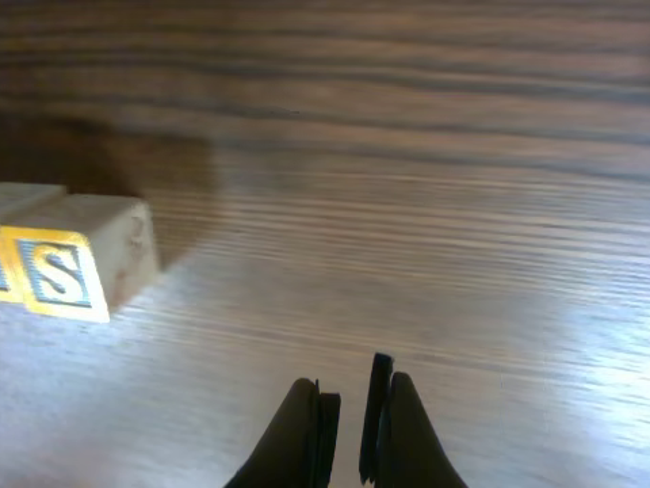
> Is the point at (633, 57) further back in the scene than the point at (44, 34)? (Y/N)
N
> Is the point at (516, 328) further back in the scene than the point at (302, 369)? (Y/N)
N
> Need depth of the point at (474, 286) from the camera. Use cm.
13.7 cm
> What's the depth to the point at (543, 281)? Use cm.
13.2 cm
